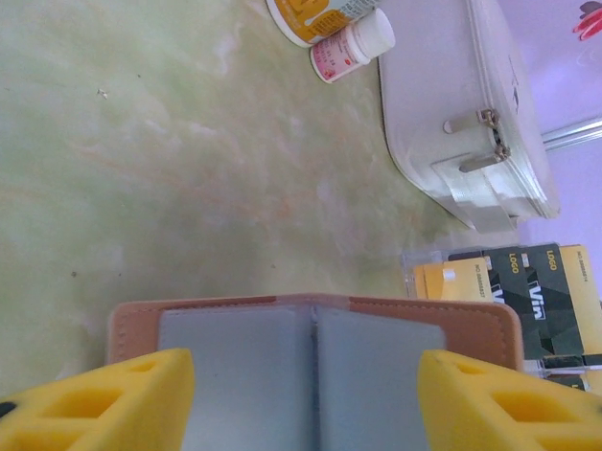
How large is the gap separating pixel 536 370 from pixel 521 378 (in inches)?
10.35

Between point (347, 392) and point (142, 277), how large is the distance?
3.20 inches

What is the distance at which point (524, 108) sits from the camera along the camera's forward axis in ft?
1.378

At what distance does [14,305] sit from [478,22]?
1.127 ft

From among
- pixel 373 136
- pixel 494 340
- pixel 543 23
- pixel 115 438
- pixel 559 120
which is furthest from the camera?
pixel 559 120

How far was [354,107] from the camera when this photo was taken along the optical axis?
0.294 metres

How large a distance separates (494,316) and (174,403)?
81 mm

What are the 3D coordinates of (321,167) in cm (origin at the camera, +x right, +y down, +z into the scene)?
(1.3, -3.7, 24.0)

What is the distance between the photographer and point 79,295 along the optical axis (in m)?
0.117

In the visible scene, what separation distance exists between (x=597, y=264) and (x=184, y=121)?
0.800 m

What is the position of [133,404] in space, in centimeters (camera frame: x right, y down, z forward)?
(-2.8, 3.0, 6.3)

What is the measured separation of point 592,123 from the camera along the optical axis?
0.721 meters

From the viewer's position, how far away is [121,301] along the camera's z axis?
127 millimetres

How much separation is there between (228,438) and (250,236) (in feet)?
0.306

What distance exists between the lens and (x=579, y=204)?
28.61 inches

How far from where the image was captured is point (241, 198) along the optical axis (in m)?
0.180

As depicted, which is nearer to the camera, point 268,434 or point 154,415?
point 154,415

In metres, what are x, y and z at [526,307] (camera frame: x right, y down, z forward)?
(0.173, 0.063, 0.286)

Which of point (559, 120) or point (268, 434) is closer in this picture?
point (268, 434)

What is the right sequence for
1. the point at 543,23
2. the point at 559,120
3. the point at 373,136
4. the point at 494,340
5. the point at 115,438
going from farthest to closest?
the point at 559,120
the point at 543,23
the point at 373,136
the point at 494,340
the point at 115,438

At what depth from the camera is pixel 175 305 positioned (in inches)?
4.59

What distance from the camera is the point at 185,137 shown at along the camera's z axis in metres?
0.163

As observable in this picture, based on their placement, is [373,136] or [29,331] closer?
[29,331]
